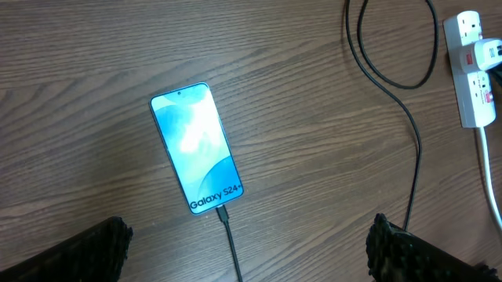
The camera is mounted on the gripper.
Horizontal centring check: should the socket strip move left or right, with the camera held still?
left
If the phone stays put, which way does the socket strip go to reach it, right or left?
left
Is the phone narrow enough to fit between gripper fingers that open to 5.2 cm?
no
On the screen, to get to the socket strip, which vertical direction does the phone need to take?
up
